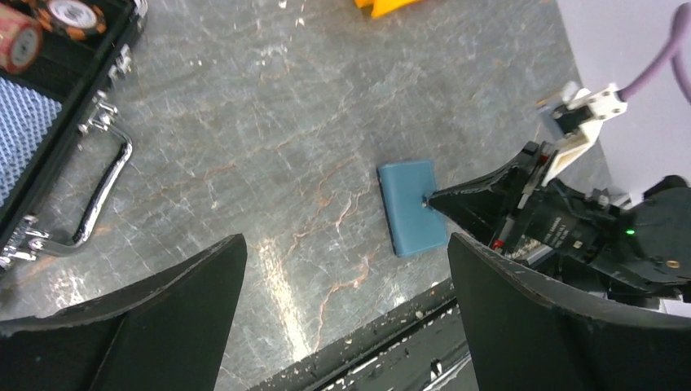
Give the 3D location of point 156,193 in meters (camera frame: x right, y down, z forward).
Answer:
(-0.159, -0.003, 0.287)

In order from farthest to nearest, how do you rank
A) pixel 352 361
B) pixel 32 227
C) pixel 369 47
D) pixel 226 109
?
pixel 369 47 > pixel 352 361 > pixel 226 109 > pixel 32 227

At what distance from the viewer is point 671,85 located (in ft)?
2.01

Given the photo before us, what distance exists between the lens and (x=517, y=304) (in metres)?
0.09

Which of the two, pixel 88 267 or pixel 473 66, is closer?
pixel 88 267

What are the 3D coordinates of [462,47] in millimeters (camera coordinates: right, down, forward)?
(163, -220, 516)

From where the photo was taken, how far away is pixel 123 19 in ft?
0.85

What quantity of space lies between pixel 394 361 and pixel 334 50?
348 mm

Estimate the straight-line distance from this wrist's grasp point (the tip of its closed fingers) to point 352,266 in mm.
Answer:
226

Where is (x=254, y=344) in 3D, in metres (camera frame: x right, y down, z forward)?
(-0.085, 0.129, 0.309)

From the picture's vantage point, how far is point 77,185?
0.855ft

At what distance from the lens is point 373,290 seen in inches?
14.87

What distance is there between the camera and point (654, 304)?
0.42 meters

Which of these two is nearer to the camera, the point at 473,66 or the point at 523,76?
the point at 473,66

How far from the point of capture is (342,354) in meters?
0.36

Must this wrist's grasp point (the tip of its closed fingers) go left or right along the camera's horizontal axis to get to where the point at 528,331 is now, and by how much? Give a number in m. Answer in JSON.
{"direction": "right", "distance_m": 0.044}

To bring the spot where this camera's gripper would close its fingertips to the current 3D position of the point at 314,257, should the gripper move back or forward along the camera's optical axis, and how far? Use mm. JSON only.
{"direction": "forward", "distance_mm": 199}

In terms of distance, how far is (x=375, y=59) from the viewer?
42.6 centimetres

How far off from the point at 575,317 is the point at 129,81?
1.109 feet

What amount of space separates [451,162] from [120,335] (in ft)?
1.45

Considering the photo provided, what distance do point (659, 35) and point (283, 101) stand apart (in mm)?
680

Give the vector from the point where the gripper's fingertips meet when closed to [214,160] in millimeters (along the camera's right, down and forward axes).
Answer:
(-120, -51, 165)

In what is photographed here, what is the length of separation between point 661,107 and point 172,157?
0.80 m

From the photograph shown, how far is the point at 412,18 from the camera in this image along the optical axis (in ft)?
1.54

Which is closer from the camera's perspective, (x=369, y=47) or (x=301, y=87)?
(x=301, y=87)

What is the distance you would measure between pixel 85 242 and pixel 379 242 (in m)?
0.26

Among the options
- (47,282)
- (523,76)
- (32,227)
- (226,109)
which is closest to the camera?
(32,227)
